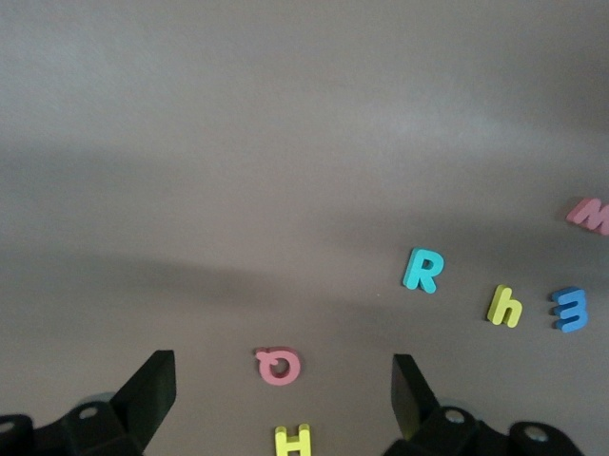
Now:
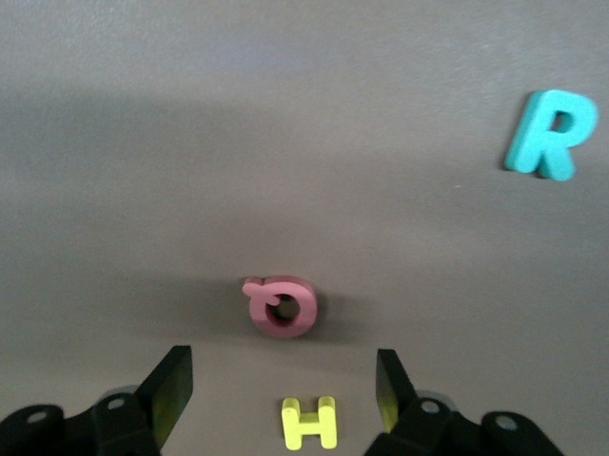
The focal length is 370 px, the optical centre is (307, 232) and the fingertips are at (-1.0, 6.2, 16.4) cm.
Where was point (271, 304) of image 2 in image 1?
[273, 364]
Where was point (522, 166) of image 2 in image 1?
[410, 286]
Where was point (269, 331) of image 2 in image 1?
[270, 380]
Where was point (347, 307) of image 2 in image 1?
[319, 367]
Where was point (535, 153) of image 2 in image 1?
[416, 279]
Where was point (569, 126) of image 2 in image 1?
[431, 266]
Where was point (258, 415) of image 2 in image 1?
[258, 440]
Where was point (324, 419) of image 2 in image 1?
[302, 439]
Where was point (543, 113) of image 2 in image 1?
[418, 260]
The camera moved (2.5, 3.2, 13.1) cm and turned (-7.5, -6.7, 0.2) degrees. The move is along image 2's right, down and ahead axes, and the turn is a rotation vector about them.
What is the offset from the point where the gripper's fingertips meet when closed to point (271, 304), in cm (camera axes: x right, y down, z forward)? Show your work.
Match in image 1: (273, 364)
Lens distortion: small
With the camera's turn undone = (273, 364) rotated by (7.5, 6.7, -0.2) degrees = (317, 311)
Parallax in x = 317 - 271 = 46 px
Pixels from centre = 317 - 307 = 10 px
Depth = (focal length * move right - pixels from centre * move ahead) / parallax = (370 * 2.5 - 10 * 13.1) / 46 = (925 - 131) / 46 = 794 / 46 = 17.3 cm
Right of the camera = (x - centre x) * depth / focal length = (271 - 307) * 17.3 / 370 = -1.7 cm
Down from the camera = (y - centre y) * depth / focal length = (304 - 232) * 17.3 / 370 = 3.4 cm
From the fingertips = (right, down, depth) - fingertips = (-1.7, 3.4, 17.3) - (-1.0, 6.2, 16.4) = (-0.7, -2.8, 0.9) cm
Between the fingers? no
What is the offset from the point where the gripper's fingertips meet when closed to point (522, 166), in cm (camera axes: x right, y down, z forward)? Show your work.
Match in image 1: (410, 286)
Lens distortion: small
With the camera's turn undone = (410, 286) rotated by (7.5, 6.7, -0.2) degrees = (457, 238)
Parallax in y = 238 - 166 = 72 px
Pixels from centre = 238 - 232 = 6 px
Depth = (focal length * move down - pixels from centre * move ahead) / parallax = (370 * 3.2 - 6 * 13.1) / 72 = (1184 - 78.6) / 72 = 1105.4 / 72 = 15.4 cm
Right of the camera = (x - centre x) * depth / focal length = (522 - 307) * 15.4 / 370 = 8.9 cm
Down from the camera = (y - centre y) * depth / focal length = (166 - 232) * 15.4 / 370 = -2.7 cm
From the fingertips = (right, down, depth) - fingertips = (8.9, -2.7, 15.4) - (-1.0, 6.2, 16.4) = (9.9, -8.9, -1.0) cm
Between the fingers? no
